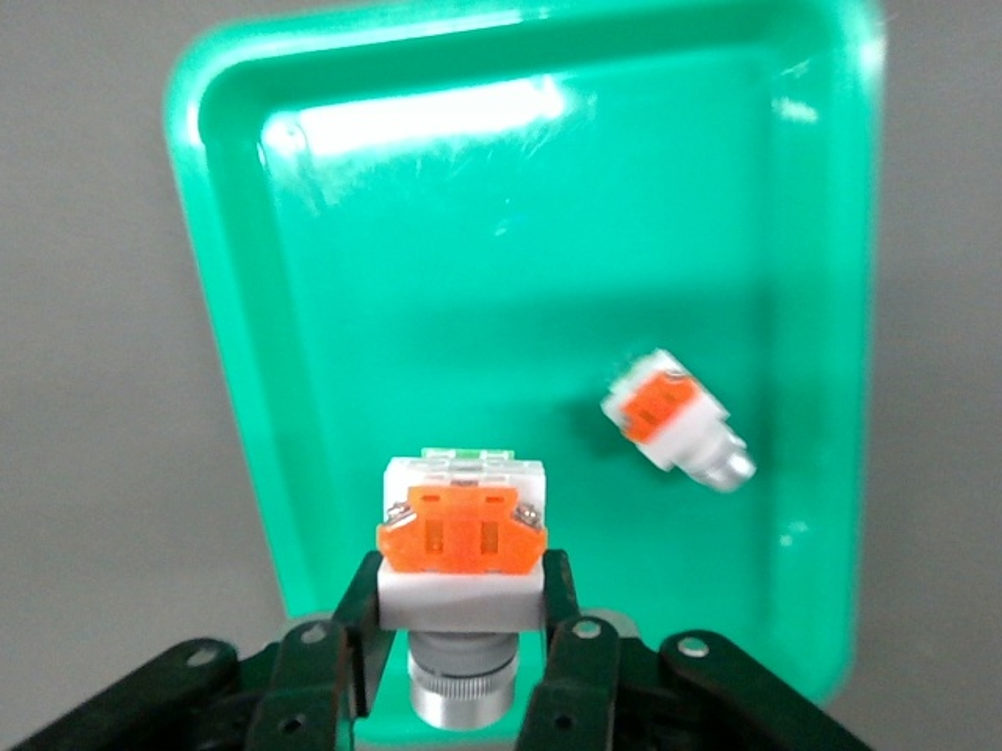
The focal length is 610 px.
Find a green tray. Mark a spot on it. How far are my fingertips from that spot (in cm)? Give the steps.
Where the fingertips would meet: pixel (467, 611), depth ≈ 16.4 cm
Green tray: pixel (457, 207), depth ≈ 26.1 cm
Forward = object depth - fingertip depth = 26.1 - 16.4 = 9.7 cm
Right of the fingertips ≈ -1.0 cm
Down from the fingertips ≈ -13.7 cm
Straight-line distance = sqrt(forward^2 + right^2 + down^2) = sqrt(9.7^2 + (-1.0)^2 + (-13.7)^2) = 16.8 cm
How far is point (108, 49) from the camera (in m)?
0.25
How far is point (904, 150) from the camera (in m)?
0.25
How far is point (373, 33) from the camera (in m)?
0.22
